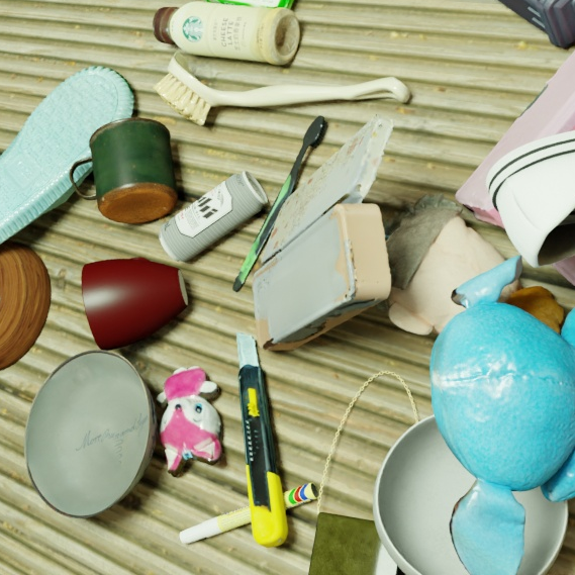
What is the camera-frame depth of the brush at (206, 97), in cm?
91.5
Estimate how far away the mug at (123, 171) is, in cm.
94.7
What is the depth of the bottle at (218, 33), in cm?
96.9
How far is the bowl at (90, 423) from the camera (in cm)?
87.0
